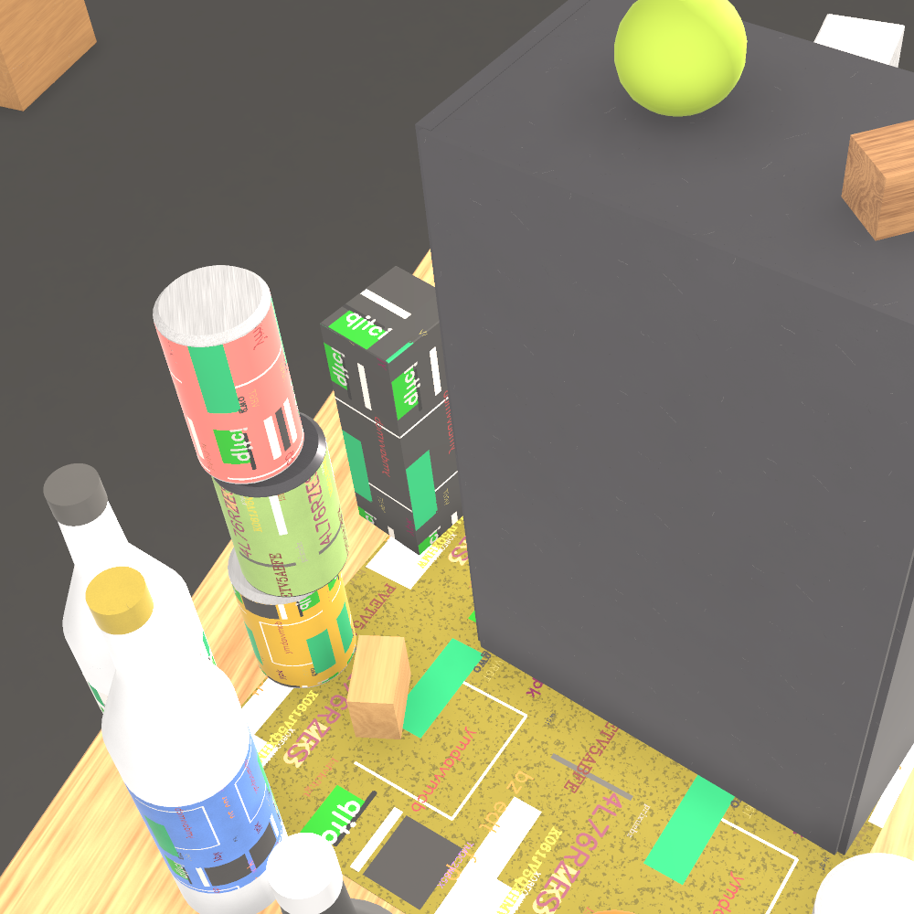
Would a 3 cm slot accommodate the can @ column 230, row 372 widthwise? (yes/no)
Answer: no
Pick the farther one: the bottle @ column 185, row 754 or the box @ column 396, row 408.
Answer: the box
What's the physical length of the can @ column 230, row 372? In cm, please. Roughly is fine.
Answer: approx. 13 cm
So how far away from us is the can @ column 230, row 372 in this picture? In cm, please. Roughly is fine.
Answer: approx. 77 cm
